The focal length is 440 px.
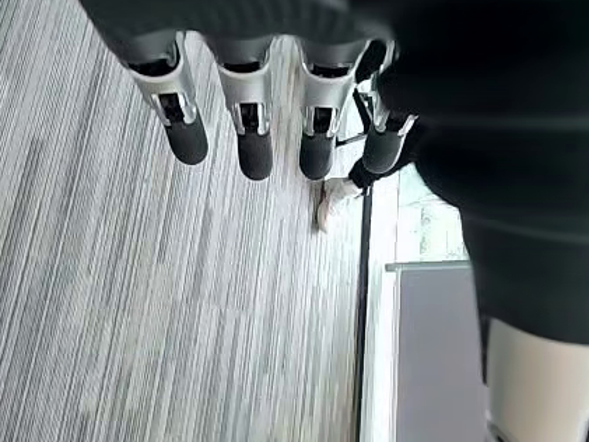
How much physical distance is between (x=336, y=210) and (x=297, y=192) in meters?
0.20

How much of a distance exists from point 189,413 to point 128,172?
49.3 cm

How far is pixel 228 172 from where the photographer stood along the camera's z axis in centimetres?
104.5

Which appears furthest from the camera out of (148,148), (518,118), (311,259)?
(311,259)

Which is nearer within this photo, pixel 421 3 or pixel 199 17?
pixel 421 3

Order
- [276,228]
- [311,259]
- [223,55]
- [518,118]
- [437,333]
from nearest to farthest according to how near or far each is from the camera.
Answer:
1. [518,118]
2. [223,55]
3. [276,228]
4. [311,259]
5. [437,333]

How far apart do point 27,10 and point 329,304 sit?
1097 mm

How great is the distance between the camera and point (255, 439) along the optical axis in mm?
1058

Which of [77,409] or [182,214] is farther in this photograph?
[182,214]

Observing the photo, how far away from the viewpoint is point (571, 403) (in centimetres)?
10.2

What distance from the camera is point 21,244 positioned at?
634 millimetres

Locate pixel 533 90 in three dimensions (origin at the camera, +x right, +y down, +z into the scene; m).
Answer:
(0.033, -0.018, 0.062)

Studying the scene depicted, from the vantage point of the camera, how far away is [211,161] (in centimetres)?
99.9

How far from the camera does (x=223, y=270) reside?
39.70 inches

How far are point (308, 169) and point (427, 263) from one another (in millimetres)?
1671

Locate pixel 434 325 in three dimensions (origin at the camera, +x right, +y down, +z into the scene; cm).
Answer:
(55.4, 41.4, 167.9)

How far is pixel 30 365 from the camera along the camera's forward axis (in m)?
0.63

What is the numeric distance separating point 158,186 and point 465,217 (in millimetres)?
833

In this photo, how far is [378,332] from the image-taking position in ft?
5.60

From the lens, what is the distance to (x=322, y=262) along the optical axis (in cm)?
142.7

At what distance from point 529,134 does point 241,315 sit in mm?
1029

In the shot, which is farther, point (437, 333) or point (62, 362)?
point (437, 333)

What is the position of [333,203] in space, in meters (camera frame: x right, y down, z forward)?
(0.126, -0.055, 1.421)
